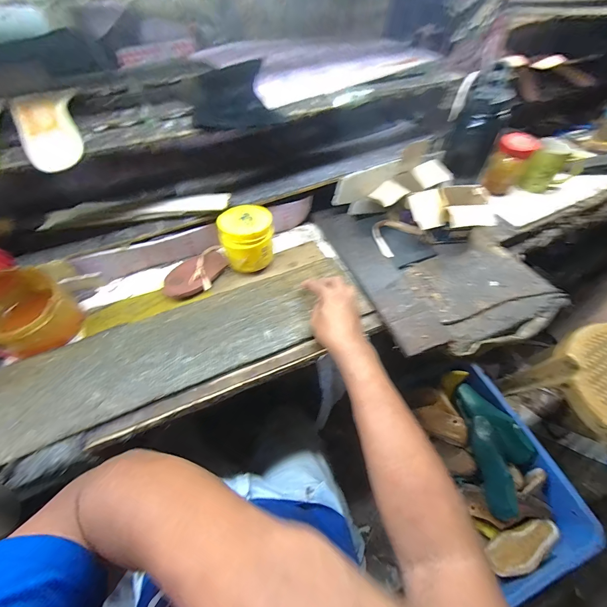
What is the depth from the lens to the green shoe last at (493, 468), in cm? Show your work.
Edges: (478, 415), (509, 521)
True size parallel to the image plane ≈ 29.6 cm
Size in the image = √((509 − 478)² + (521 − 415)²) = 110 px
Focal length ≈ 290 px
Distance = focal length × true size ÷ size in the image = 290 × 29.6 ÷ 110 = 78.0 cm
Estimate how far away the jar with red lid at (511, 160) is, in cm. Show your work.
Edges: (529, 134), (489, 193)
True size parallel to the image plane ≈ 16.9 cm
Size in the image = √((529 − 489)² + (193 − 134)²) = 71 px
Distance = focal length × true size ÷ size in the image = 290 × 16.9 ÷ 71 = 69.0 cm
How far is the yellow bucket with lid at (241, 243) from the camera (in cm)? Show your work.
Edges: (245, 204), (245, 273)
True size parallel to the image plane ≈ 13.2 cm
Size in the image = 273 − 204 = 69 px
Distance = focal length × true size ÷ size in the image = 290 × 13.2 ÷ 69 = 55.5 cm
